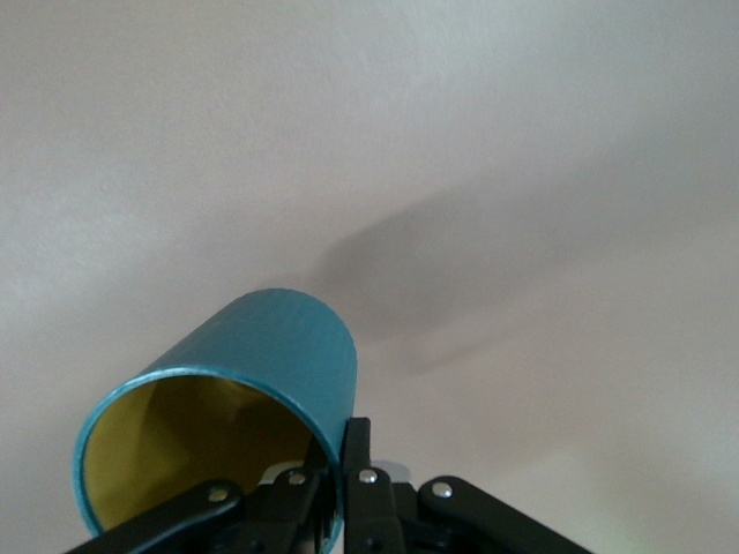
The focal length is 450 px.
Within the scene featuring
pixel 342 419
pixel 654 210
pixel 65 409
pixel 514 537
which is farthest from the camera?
pixel 65 409

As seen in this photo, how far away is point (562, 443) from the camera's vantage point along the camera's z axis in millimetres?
315

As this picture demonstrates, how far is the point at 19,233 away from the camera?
26.3 centimetres

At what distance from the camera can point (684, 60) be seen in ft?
0.792

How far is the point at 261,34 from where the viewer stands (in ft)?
0.766

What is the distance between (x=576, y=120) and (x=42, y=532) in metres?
0.462

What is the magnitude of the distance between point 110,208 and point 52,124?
5.3 cm

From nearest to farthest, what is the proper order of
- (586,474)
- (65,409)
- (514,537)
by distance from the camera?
(514,537), (65,409), (586,474)

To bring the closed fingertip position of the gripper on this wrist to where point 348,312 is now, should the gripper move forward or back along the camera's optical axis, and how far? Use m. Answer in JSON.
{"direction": "forward", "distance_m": 0.118}

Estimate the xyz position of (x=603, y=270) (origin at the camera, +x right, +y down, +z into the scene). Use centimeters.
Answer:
(14.4, -0.5, 27.7)

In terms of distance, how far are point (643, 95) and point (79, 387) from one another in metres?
0.391

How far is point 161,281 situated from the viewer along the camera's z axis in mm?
274

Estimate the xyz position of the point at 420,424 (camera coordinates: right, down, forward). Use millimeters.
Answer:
(33, 100, 308)

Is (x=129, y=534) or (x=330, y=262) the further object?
(x=330, y=262)

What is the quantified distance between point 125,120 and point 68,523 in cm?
29.4

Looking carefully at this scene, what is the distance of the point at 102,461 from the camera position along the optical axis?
0.140 m

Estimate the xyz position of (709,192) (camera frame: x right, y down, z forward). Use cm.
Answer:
(20.1, -5.2, 26.4)

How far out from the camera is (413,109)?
24.7 cm

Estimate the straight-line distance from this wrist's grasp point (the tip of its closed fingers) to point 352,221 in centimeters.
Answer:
13.8

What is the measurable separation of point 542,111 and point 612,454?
24.4 cm

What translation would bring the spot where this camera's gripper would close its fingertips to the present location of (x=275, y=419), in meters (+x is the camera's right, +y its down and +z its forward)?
(-0.035, 0.007, 0.048)

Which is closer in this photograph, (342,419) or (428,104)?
(342,419)

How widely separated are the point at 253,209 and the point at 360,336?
103mm

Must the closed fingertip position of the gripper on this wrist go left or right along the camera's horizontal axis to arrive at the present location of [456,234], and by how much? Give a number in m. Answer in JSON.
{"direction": "right", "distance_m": 0.061}

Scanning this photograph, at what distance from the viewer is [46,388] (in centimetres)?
29.4

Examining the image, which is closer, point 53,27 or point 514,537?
point 514,537

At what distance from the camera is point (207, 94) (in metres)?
0.242
